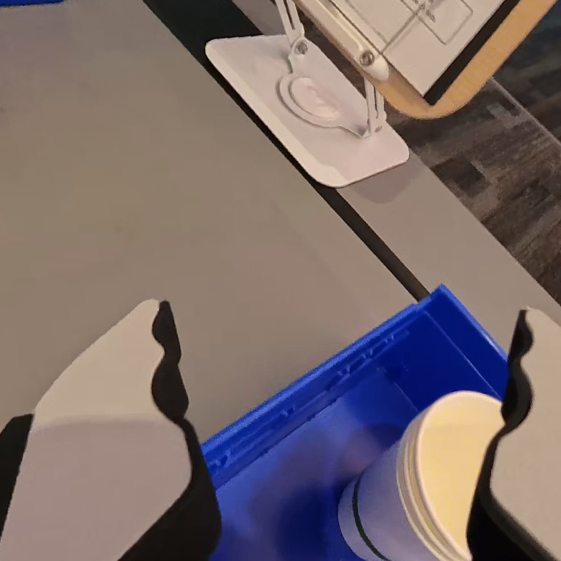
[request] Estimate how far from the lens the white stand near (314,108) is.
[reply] approx. 55.1 cm
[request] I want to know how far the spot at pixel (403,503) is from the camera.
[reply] approx. 20.6 cm
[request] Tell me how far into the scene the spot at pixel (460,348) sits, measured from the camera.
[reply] approx. 31.6 cm
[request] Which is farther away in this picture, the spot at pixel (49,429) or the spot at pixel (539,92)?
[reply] the spot at pixel (539,92)
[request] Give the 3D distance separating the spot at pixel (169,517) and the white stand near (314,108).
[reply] approx. 53.7 cm
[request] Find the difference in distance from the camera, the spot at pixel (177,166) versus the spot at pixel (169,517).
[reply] approx. 38.6 cm
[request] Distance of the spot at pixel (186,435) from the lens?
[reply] approx. 8.0 cm
